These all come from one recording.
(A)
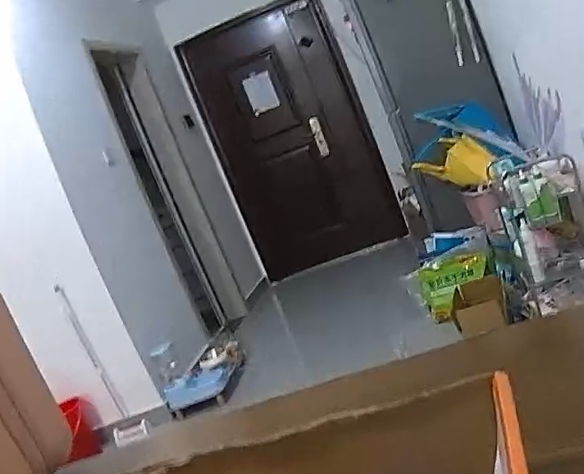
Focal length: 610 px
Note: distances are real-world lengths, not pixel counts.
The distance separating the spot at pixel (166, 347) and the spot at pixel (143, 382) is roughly 26 centimeters.
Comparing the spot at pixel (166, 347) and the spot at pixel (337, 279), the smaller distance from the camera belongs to the spot at pixel (166, 347).
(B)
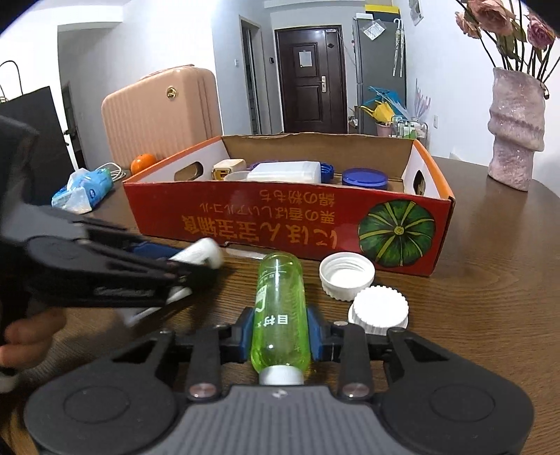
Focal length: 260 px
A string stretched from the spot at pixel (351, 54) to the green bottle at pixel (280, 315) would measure 476 centimeters.
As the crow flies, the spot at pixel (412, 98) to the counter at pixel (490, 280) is 255 centimeters.
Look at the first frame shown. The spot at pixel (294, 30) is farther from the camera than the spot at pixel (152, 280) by 128 centimeters.
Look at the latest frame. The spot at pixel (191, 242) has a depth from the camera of 26 centimeters.
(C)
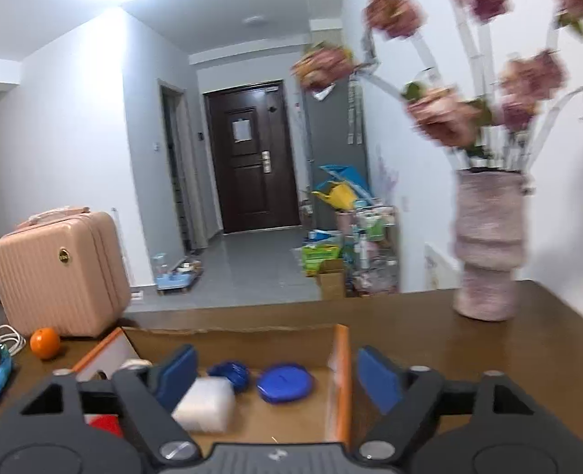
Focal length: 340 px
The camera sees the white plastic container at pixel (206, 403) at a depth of 32 centimeters.
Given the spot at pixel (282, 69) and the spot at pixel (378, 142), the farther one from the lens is the spot at pixel (282, 69).
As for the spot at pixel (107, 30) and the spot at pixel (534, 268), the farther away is the spot at pixel (107, 30).
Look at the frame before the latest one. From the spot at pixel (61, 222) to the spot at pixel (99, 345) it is 10 centimeters.
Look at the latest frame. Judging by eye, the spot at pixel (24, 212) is 268 centimeters from the camera.
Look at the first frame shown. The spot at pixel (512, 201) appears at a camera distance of 183 centimeters.
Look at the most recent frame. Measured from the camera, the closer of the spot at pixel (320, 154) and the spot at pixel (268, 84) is the spot at pixel (320, 154).
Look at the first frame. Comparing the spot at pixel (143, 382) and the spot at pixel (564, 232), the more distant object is the spot at pixel (143, 382).
